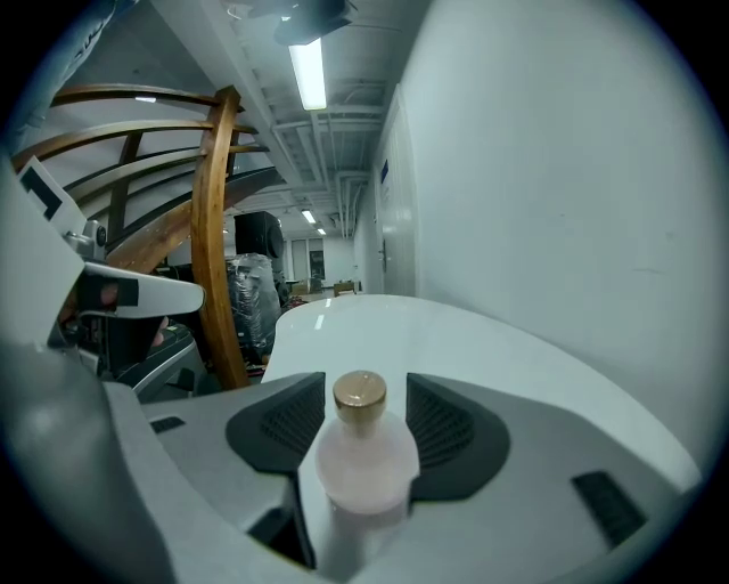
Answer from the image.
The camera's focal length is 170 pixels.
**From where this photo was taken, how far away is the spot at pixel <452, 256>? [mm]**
579

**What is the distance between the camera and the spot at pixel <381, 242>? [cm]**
173.4

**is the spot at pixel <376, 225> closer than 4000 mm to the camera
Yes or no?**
yes

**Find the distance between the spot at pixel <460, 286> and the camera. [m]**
0.547

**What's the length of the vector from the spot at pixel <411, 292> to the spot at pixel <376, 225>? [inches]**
42.5

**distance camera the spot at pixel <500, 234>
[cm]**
35.6

